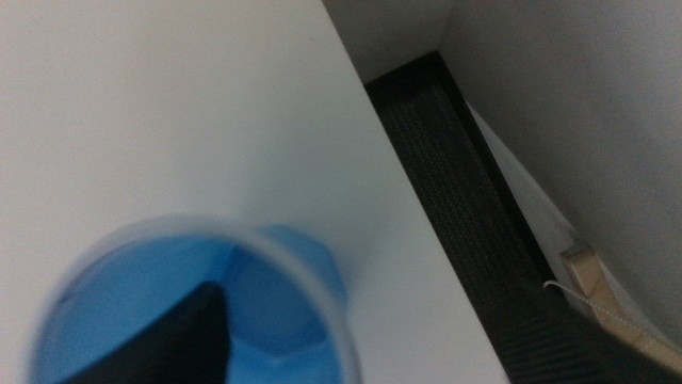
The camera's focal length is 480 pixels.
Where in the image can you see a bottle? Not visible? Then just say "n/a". n/a
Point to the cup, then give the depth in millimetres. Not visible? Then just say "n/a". (160, 280), 184 millimetres
